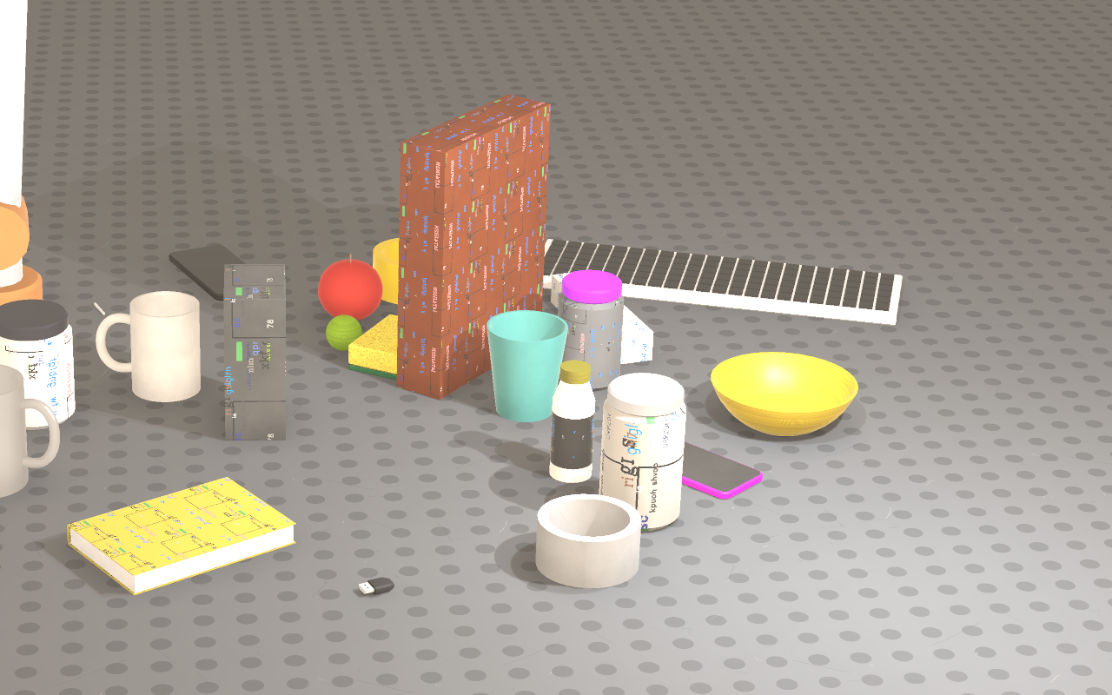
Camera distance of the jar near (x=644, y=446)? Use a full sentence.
The distance from the camera to the jar near (x=644, y=446) is 2.40 meters.
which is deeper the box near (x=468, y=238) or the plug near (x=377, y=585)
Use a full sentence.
Looking at the box near (x=468, y=238) and the plug near (x=377, y=585), the one further back is the box.
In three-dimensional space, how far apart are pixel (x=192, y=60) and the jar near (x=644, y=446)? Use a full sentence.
A string stretched from pixel (x=192, y=60) to the jar near (x=644, y=446) would measure 1.59 meters.
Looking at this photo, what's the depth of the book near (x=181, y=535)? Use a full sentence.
The book near (x=181, y=535) appears at a camera distance of 2.35 meters.
